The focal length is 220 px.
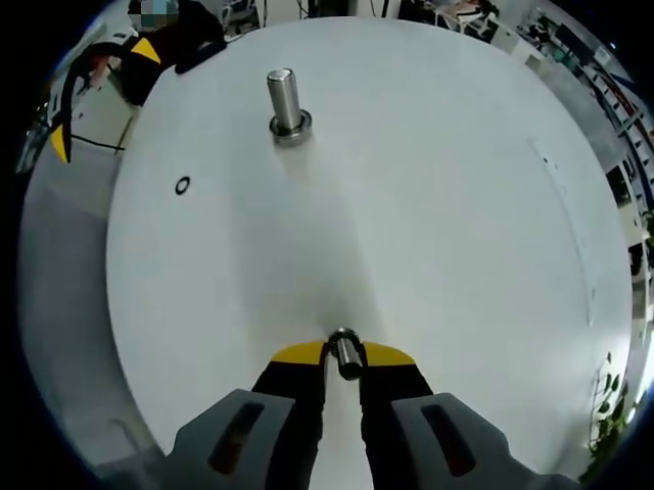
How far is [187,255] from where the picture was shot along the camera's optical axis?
0.14 m

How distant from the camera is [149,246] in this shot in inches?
5.67

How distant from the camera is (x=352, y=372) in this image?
8.4 cm

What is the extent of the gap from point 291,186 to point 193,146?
125 millimetres

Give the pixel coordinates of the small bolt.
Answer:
(348,350)

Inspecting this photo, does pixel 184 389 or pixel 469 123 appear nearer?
pixel 184 389

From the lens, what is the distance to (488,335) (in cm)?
12.9

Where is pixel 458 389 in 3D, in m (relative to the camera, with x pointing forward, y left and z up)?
(0.120, -0.094, -0.106)

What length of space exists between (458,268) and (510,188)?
0.385ft

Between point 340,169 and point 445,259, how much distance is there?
10.3 cm

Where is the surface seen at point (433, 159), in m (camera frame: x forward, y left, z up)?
(0.162, -0.086, 0.079)

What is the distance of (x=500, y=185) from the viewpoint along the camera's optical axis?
6.28 inches

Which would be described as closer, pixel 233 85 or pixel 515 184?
pixel 515 184

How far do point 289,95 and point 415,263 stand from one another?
0.14 meters

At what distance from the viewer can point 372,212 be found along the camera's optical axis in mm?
150

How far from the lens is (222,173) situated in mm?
159

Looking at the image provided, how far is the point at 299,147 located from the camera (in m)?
0.16

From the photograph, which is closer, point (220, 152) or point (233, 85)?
point (220, 152)
